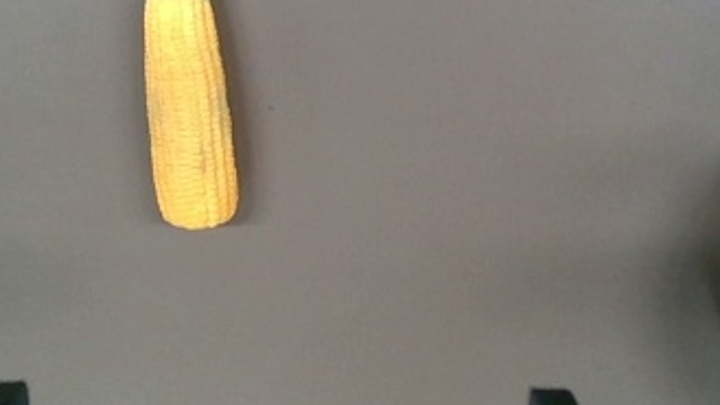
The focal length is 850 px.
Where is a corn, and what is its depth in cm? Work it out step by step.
Location: (189, 108)
Opposite edges: (146, 109), (227, 101)
Apparent span = √((227 - 146)² + (109 - 101)²) = 81 px
True span ≈ 4.9 cm
Distance from the camera = focal length · true span / apparent span = 850 · 4.9 / 81 = 51.4 cm
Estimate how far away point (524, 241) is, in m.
0.56
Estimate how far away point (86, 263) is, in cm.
57.3
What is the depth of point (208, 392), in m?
0.59
